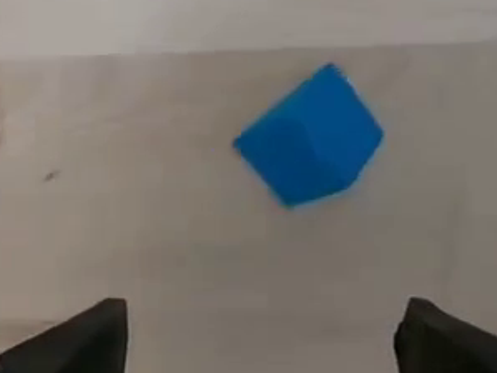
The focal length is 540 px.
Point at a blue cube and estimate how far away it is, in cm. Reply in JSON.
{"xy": [310, 134], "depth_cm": 17.0}
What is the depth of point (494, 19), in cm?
16.1
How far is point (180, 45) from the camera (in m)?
0.167
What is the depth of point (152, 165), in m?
0.181
